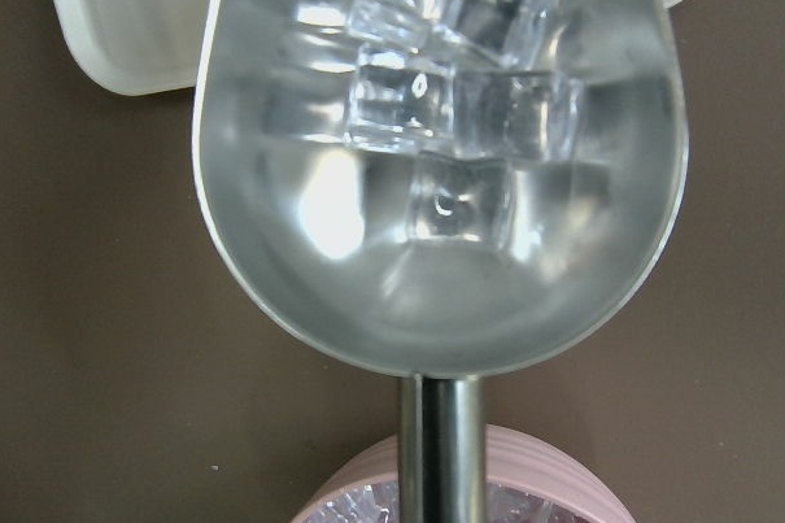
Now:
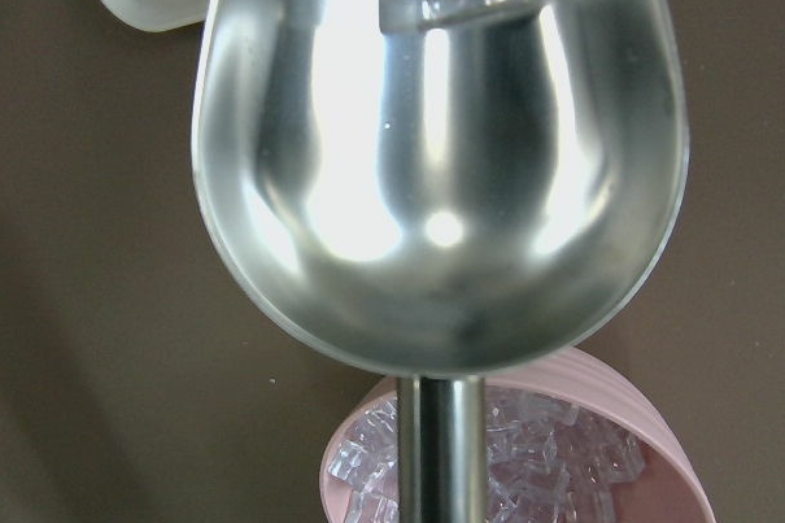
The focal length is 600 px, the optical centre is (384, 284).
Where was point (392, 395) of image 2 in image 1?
[354, 487]
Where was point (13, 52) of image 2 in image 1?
out of view
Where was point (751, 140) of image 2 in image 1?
[716, 240]
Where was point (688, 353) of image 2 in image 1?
[655, 450]
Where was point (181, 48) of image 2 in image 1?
[156, 112]
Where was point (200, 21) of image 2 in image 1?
[179, 86]
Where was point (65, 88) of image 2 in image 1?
[23, 145]
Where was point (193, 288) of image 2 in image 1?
[138, 363]
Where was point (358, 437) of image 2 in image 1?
out of view
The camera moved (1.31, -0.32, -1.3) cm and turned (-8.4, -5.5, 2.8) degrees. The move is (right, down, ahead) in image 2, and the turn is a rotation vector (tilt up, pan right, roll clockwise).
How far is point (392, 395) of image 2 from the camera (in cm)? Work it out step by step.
In image 1: (354, 487)
Lens distortion: small
With the camera's turn undone = (354, 487) rotated by (8.4, 5.5, -2.8) degrees = (419, 393)
Shift in x = 419 - 392 = 27 px
Pixels from centre = 419 - 384 = 35 px
Depth = (focal length * move right - pixels from centre * move ahead) / shift = (600 * 1.31 - 35 * (-1.3)) / 27 = (786 - (-45.5)) / 27 = 831.5 / 27 = 30.8 cm
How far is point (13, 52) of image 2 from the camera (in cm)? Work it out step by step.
In image 1: out of view, so can't triangulate
Depth by eye ≈ 36.1 cm
